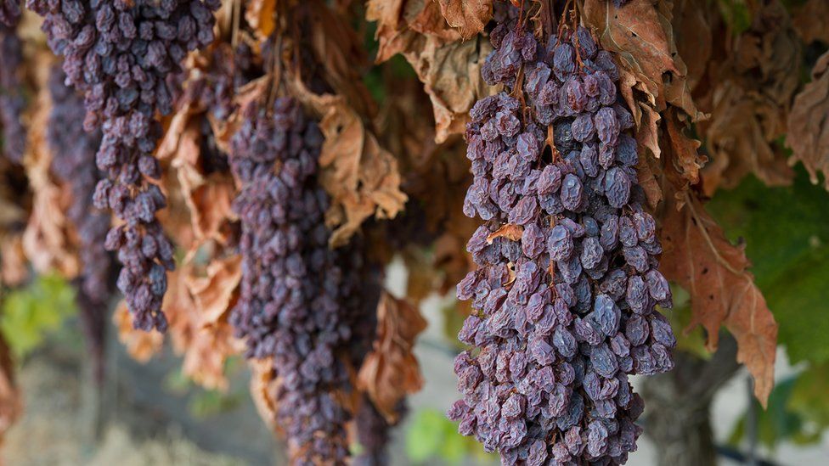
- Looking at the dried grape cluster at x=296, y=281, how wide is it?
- Roughly 74 millimeters.
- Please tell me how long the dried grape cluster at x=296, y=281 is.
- It's 222 millimeters long.
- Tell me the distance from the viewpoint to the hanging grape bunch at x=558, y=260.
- I'd estimate 556 millimeters.
